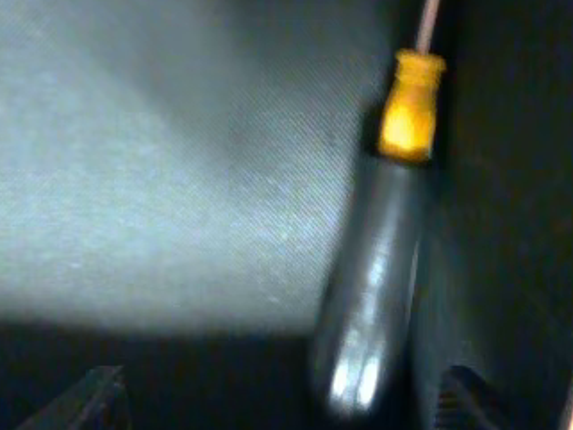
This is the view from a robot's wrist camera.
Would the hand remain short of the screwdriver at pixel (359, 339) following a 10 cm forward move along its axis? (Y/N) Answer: N.
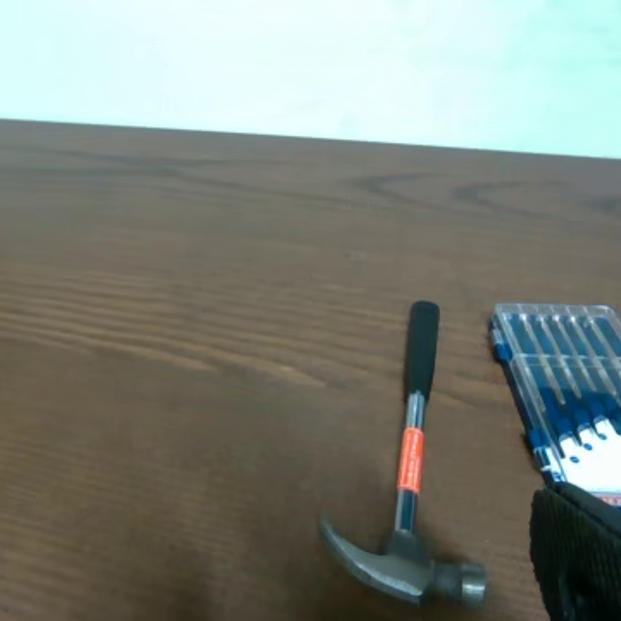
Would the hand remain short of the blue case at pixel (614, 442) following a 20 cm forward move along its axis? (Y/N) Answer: N.
